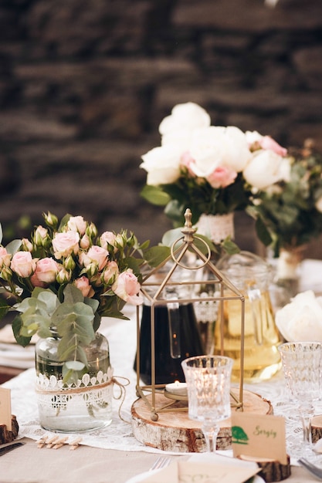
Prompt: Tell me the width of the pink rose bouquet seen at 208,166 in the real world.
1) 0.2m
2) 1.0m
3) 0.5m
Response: 1)

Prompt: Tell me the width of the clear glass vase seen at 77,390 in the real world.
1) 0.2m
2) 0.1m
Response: 2)

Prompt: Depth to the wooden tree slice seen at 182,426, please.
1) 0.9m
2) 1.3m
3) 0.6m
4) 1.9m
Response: 2)

